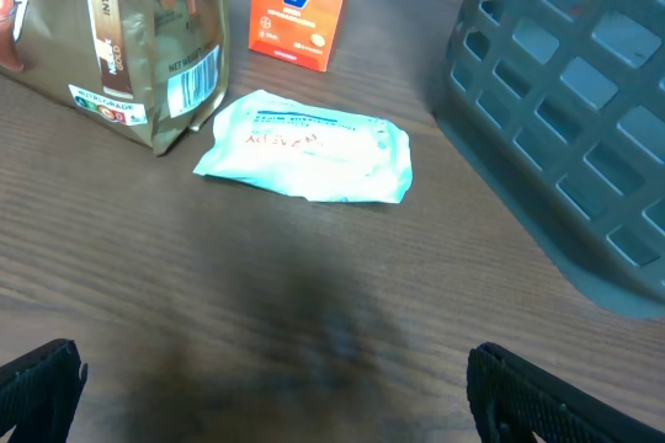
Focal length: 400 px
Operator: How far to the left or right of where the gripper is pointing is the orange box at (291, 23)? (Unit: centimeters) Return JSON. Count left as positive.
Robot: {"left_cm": -1.3}
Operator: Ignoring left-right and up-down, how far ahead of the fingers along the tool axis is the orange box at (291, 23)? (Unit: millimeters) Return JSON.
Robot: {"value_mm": 267}
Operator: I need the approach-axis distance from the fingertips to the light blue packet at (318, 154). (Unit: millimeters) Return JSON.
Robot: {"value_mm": 157}
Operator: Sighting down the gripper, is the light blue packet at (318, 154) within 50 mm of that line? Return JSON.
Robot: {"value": true}
